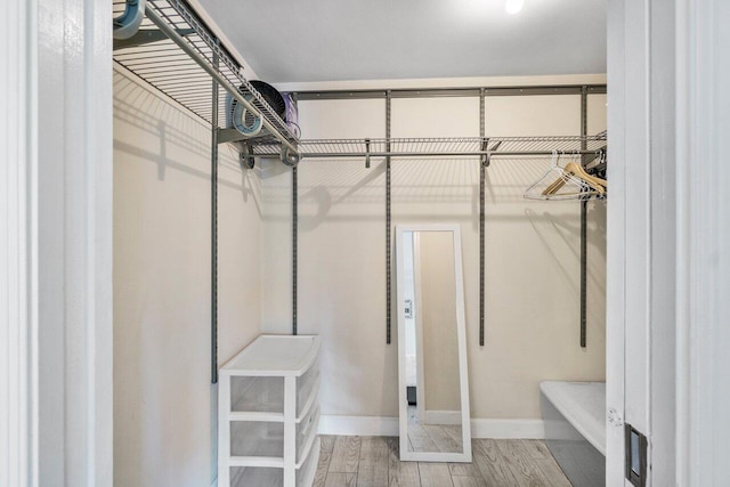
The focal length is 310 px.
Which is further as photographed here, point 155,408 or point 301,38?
point 301,38

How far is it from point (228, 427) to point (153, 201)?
1.06 m

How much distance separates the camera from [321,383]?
216cm

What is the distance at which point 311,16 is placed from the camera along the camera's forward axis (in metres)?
1.51

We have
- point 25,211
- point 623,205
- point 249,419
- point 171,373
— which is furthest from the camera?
point 249,419

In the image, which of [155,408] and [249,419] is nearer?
[155,408]

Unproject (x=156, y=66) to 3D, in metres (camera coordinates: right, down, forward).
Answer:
(-0.72, -0.61, 1.08)

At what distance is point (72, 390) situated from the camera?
0.42 meters

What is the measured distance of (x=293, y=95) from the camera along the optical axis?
212 centimetres

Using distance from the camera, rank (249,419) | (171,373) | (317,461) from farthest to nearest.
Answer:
(317,461)
(249,419)
(171,373)

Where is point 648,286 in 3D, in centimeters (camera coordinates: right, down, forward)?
(41, 6, 45)

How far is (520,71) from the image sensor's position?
6.61 feet

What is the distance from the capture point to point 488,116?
211 centimetres

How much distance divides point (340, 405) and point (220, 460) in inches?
34.3

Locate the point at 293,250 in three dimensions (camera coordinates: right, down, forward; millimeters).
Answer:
(-487, 47, 2139)

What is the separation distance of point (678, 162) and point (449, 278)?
5.68ft

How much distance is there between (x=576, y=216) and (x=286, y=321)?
6.81 ft

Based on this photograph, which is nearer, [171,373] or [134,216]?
[134,216]

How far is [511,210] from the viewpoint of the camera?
2.10 meters

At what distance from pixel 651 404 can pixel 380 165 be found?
6.13ft

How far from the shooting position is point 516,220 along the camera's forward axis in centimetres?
210

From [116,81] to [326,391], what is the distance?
200 centimetres

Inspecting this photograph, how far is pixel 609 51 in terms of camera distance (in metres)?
0.55
